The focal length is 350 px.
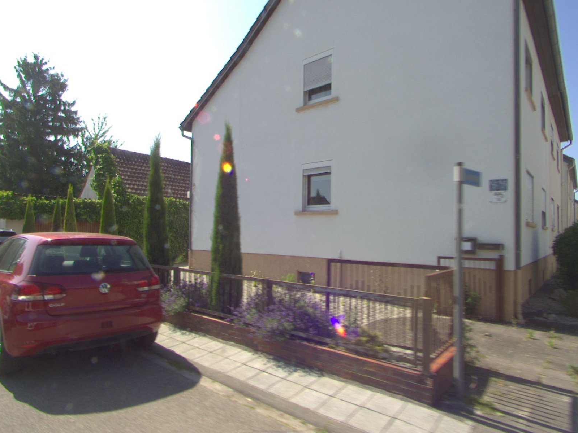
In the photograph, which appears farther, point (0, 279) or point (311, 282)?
point (311, 282)

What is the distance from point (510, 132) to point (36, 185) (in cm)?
3998

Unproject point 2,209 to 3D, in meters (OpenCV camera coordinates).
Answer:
(-10.15, -0.26, 12.18)

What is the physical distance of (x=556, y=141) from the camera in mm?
15423

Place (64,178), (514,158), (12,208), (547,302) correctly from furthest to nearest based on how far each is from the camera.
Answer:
(64,178)
(12,208)
(547,302)
(514,158)

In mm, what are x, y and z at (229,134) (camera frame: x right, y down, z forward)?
(-921, -1205, 5394)

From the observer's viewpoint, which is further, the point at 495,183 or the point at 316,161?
the point at 316,161

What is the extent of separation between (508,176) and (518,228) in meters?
0.92

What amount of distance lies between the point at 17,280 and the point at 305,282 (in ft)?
22.2

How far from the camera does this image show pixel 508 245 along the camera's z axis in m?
6.42

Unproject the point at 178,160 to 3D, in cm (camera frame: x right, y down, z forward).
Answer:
(-657, -321, 2088)

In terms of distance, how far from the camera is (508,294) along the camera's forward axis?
252 inches

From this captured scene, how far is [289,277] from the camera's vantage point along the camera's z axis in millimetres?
9199

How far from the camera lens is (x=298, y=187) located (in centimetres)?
948

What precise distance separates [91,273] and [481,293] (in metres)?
6.40

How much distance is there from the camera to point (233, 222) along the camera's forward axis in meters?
5.28

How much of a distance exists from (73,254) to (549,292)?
1053 centimetres

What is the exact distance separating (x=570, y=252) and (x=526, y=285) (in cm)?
195

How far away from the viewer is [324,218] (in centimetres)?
892

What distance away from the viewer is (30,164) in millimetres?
34118

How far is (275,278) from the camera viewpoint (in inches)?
389

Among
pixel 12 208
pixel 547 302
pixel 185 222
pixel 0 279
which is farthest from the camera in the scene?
pixel 185 222

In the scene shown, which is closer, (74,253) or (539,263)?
(74,253)
